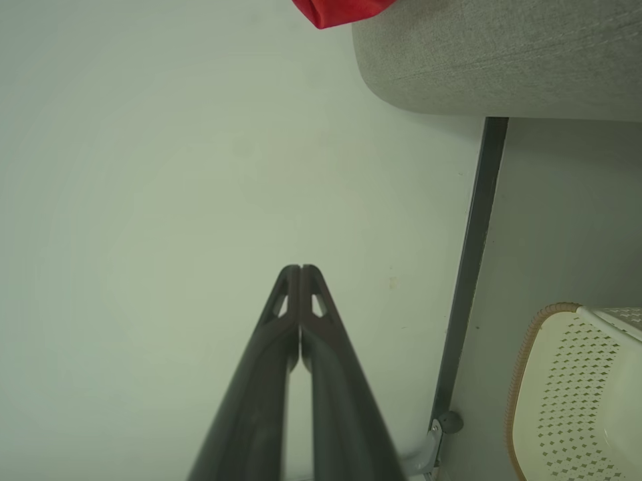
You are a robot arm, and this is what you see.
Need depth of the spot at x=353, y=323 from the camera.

0.749 m

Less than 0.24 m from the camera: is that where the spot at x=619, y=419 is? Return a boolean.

false

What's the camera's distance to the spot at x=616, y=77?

0.160 m

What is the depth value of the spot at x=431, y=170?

0.652 m

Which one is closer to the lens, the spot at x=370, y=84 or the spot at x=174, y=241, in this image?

the spot at x=370, y=84

